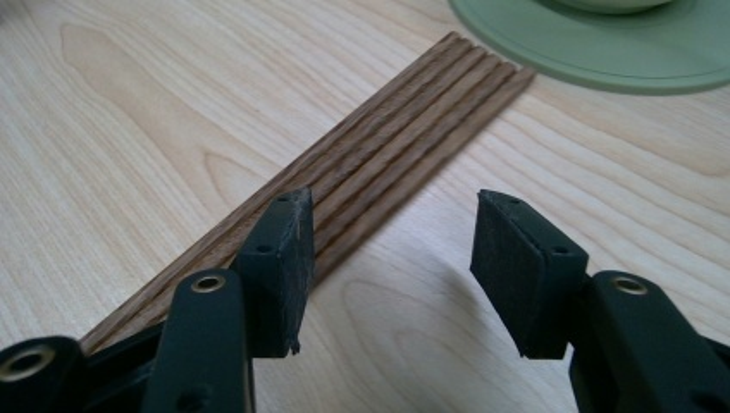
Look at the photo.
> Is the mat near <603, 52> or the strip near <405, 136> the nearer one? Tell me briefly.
The strip is in front.
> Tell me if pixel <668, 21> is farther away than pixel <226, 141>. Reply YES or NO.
YES
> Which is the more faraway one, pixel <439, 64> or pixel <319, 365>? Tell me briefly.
Pixel <439, 64> is deeper.
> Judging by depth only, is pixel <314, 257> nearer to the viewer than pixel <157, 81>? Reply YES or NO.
YES
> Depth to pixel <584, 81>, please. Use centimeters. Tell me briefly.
I'd estimate 15.7 cm.
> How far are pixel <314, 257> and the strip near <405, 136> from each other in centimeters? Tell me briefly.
My estimate is 5.7 cm.
